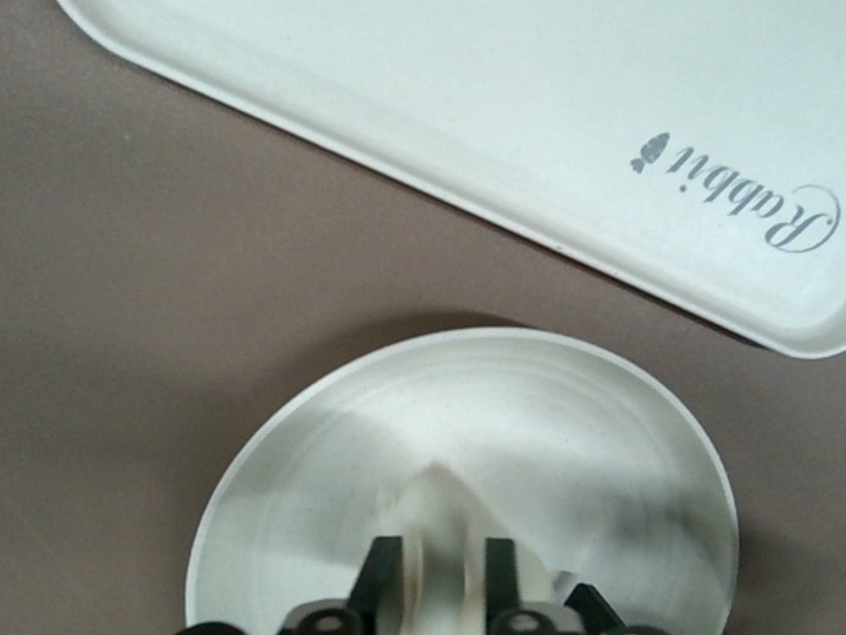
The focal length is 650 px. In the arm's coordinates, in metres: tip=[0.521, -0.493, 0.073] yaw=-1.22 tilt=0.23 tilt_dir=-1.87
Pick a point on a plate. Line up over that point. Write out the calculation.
Plate: pixel (449, 441)
Where the gripper would land: (437, 580)
Gap right in the image ~ 0.013 m
Gap up in the image ~ 0.017 m
Image right, in the arm's axes = (cos(yaw), sin(yaw)) = (cos(-1.22), sin(-1.22)) = (0.344, -0.939)
Image up, in the arm's axes = (-sin(yaw), cos(yaw)) = (0.939, 0.344)
Move = gap right * image right + gap up * image up = 0.013 * (0.344, -0.939) + 0.017 * (0.939, 0.344) = (0.020, -0.006) m
New position = tip + move = (0.521, -0.493) + (0.020, -0.006) = (0.541, -0.499) m
Distance to move = sqrt(0.020**2 + (-0.006)**2) = 0.021 m
Lined up to begin with (within 0.02 m)? 0.021 >= 0.02, so no
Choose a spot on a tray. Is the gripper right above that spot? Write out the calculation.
Tray: pixel (740, 133)
Where the gripper would land: (437, 580)
Gap right in the image ~ 0.119 m
Gap up in the image ~ 0.122 m
Image right, in the arm's axes = (cos(yaw), sin(yaw)) = (cos(-1.22), sin(-1.22)) = (0.344, -0.939)
Image up, in the arm's axes = (-sin(yaw), cos(yaw)) = (0.939, 0.344)
Move = gap right * image right + gap up * image up = 0.119 * (0.344, -0.939) + 0.122 * (0.939, 0.344) = (0.155, -0.070) m
New position = tip + move = (0.521, -0.493) + (0.155, -0.070) = (0.676, -0.563) m
Distance to move = sqrt(0.155**2 + (-0.070)**2) = 0.170 m
Lined up (within 0.02 m)? 0.170 >= 0.02, so no
